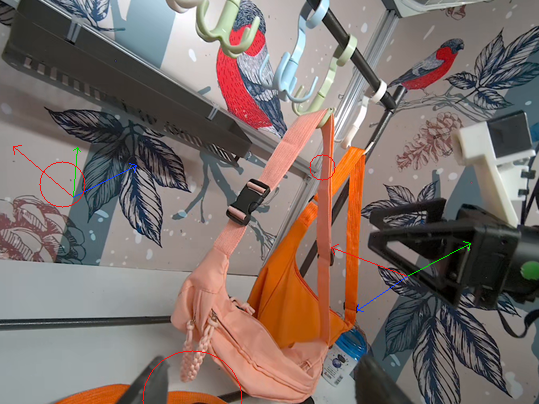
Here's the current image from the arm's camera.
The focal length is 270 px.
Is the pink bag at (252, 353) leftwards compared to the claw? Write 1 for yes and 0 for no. 1
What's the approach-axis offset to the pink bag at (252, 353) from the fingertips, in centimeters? 20.3 cm
